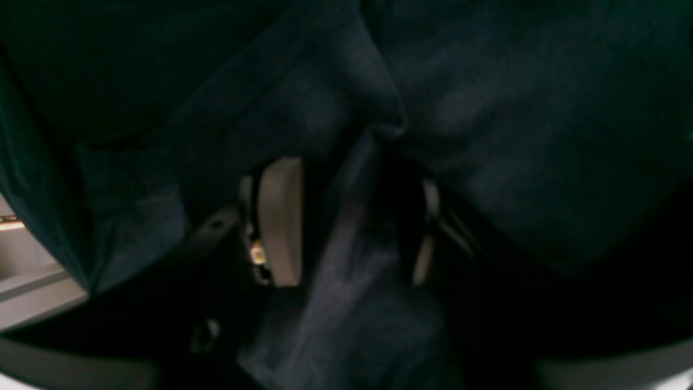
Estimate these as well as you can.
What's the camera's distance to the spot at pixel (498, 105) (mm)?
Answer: 103
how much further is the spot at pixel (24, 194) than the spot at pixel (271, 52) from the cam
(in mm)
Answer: 59
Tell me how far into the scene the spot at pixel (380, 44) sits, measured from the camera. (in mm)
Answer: 114
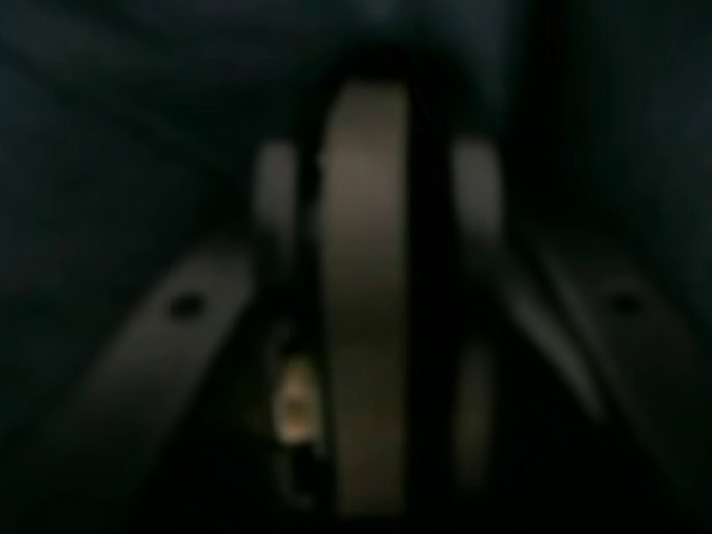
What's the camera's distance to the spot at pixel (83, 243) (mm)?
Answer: 116
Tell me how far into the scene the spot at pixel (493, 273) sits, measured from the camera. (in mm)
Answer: 91
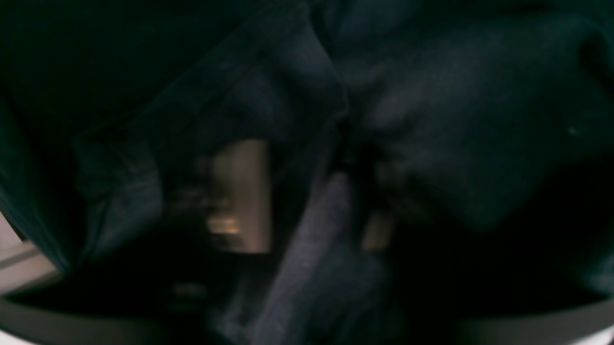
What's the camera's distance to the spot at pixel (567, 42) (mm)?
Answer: 98
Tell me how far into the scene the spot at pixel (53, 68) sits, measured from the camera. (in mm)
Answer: 162
